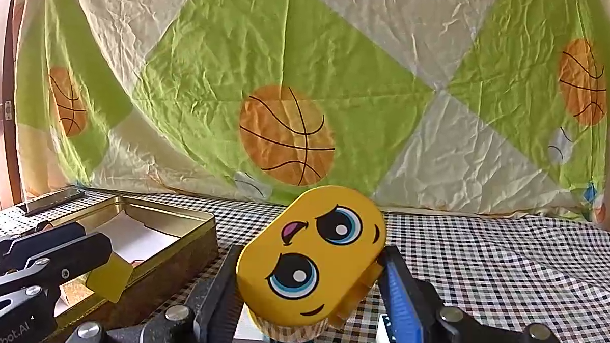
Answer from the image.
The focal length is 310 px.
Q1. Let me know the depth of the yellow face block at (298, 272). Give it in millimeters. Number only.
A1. 99

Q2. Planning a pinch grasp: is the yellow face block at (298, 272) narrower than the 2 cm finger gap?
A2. no

